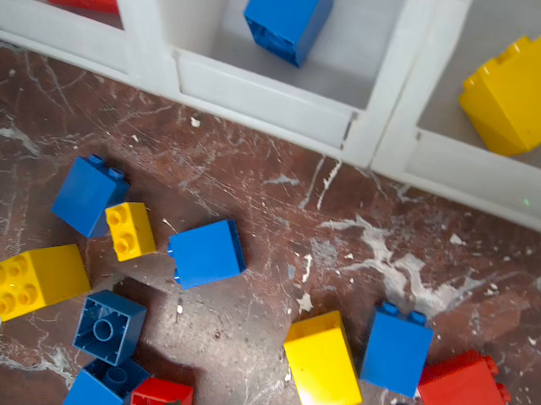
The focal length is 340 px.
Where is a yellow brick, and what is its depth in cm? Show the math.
Position in the image: (32, 281)
Edge pixels: (26, 252), (45, 306)
Size in pixels = √((45 - 26)² + (306 - 252)²) = 57 px
True size ≈ 3.1 cm
Distance from the camera = focal length · true size / size in pixels = 340 · 3.1 / 57 = 18.5 cm
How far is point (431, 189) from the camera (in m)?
0.163
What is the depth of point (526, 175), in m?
0.146
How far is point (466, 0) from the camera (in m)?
0.115
